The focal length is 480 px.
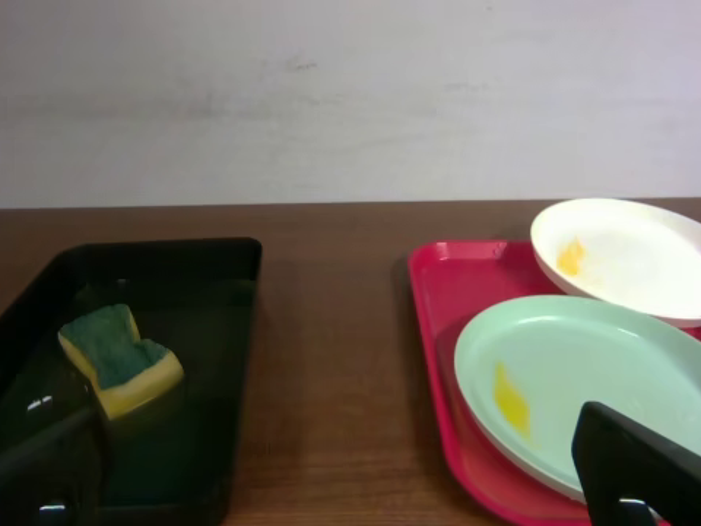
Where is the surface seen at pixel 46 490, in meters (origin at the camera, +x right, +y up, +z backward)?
(-0.049, -0.037, -0.075)

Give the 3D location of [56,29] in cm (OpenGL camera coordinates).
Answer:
(-30.7, 24.3, -48.6)

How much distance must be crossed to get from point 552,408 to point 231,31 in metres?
0.461

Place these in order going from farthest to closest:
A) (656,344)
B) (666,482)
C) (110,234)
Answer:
(110,234) → (656,344) → (666,482)

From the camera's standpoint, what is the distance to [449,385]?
0.334 meters

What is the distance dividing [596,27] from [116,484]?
0.583 meters

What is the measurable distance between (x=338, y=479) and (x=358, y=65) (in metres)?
0.414

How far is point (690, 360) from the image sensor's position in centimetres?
33.9

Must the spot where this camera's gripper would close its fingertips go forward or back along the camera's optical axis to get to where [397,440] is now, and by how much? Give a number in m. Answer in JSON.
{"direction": "forward", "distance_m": 0.198}

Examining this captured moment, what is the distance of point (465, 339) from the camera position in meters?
0.354

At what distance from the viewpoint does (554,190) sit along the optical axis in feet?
1.947

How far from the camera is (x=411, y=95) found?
1.732 ft

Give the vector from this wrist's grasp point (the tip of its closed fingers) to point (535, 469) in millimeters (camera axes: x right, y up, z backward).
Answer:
(103, -79, -164)

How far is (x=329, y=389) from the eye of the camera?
33.0cm

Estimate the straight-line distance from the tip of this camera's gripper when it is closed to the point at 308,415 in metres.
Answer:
0.226

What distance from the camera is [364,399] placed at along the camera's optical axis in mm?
321

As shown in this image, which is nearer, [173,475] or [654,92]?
[173,475]

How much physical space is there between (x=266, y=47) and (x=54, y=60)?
0.229 meters

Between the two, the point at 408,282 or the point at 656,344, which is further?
the point at 408,282

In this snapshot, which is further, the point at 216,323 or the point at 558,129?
the point at 558,129

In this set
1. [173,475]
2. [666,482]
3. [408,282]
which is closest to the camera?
[666,482]

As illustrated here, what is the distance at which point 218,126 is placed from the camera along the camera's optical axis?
543 millimetres

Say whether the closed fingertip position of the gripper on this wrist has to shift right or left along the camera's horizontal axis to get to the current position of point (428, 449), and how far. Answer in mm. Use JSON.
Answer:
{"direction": "right", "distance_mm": 50}

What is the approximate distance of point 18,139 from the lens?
544mm

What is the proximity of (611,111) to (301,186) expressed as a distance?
36.8 cm

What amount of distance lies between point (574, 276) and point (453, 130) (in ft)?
0.719

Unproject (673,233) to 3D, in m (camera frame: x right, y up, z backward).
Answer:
(0.329, 0.030, -0.482)
